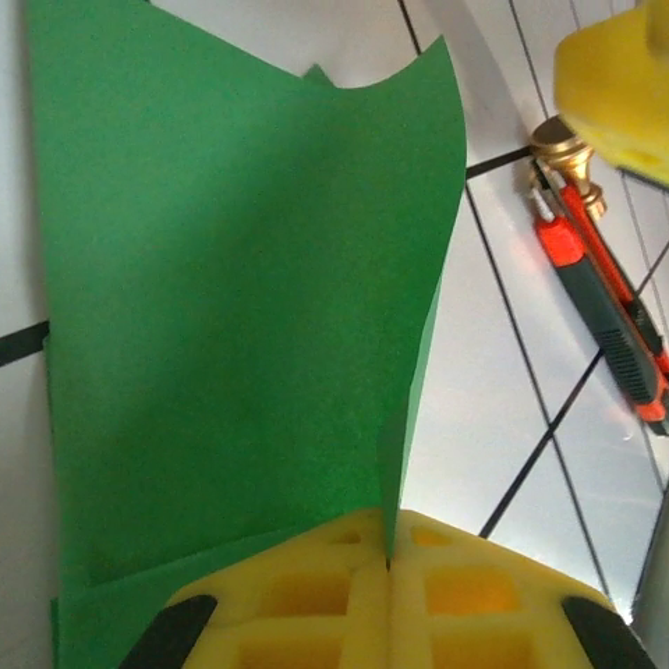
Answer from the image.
Moving straight along its axis, the tool tip reaches the level of the green paper at <245, 216> after 47 mm.
The side of the gripper that the green paper at <245, 216> is on is the left.
Measured in the wrist cam image, the green paper at <245, 216>'s vertical distance from the end effector's aim line is 43 mm up.
